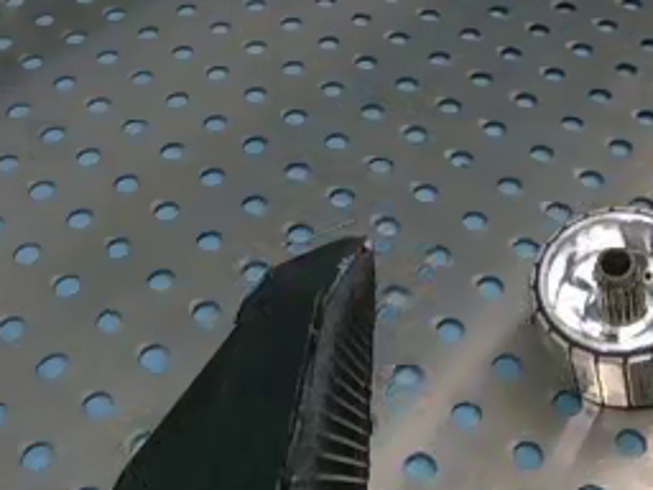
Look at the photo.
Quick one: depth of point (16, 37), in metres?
Point (16, 37) has a depth from the camera of 0.303 m.
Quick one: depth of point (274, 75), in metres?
Point (274, 75) has a depth from the camera of 0.285 m.
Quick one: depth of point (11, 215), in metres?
Point (11, 215) has a depth from the camera of 0.253 m.
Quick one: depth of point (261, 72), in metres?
Point (261, 72) has a depth from the camera of 0.286 m.
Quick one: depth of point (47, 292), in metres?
Point (47, 292) has a depth from the camera of 0.236 m.
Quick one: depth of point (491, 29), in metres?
Point (491, 29) has a depth from the camera of 0.294 m.
